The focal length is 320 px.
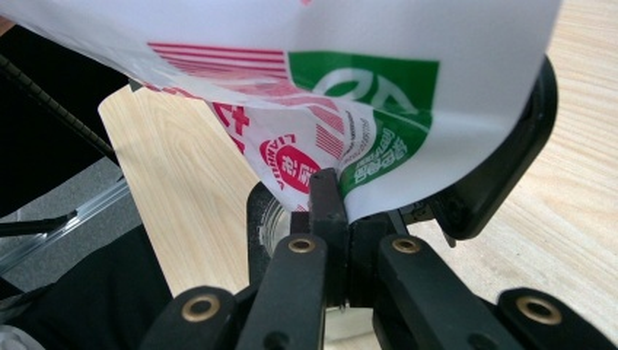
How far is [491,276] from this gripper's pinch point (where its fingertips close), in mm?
141

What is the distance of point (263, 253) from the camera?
147 mm

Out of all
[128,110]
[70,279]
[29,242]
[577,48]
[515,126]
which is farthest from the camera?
[29,242]

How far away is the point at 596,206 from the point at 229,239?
257 millimetres

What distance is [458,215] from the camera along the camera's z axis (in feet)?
0.361

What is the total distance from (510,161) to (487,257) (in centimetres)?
15.9

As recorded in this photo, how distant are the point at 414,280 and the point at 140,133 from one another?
1.299ft

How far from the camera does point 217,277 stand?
0.239m

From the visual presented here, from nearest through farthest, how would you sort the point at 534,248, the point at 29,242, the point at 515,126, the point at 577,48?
the point at 515,126, the point at 534,248, the point at 577,48, the point at 29,242

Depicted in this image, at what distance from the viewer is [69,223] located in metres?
1.223

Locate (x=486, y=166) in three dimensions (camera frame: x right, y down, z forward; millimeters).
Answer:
(49, -2, 87)

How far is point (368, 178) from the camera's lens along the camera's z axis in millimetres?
84

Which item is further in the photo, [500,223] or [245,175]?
[245,175]

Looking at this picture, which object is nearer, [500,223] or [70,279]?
[500,223]

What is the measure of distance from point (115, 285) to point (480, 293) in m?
0.361

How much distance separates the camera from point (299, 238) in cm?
7.7

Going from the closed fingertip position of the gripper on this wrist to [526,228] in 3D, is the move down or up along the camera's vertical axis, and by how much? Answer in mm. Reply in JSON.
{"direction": "down", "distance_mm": 26}

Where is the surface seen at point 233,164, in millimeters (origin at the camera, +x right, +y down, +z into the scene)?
(-72, -11, 309)

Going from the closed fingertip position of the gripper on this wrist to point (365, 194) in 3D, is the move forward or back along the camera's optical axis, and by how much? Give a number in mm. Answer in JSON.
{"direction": "back", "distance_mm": 29}

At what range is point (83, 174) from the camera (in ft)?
4.562

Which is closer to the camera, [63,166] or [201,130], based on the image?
[201,130]

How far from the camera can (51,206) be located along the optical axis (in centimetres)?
131.4

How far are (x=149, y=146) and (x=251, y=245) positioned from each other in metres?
0.267

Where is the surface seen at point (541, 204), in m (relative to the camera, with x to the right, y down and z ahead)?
(0.156, 0.019, 0.210)

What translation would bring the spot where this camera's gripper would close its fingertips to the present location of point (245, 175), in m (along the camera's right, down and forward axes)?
(-0.067, -0.008, 0.183)

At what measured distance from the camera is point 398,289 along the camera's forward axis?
0.209ft

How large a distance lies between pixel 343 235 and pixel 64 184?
1693 mm
